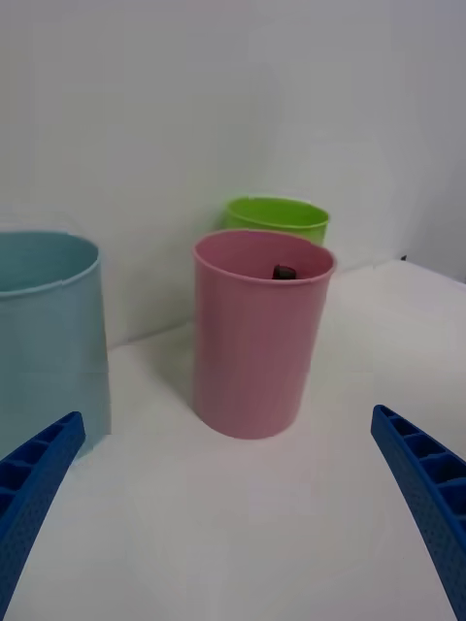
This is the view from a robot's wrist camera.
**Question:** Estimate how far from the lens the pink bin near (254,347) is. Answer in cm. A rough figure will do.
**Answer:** I'd say 41 cm.

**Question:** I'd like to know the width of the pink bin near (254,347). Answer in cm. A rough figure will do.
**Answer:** roughly 14 cm

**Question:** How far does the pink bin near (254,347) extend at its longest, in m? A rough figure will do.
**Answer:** It measures roughly 0.26 m.

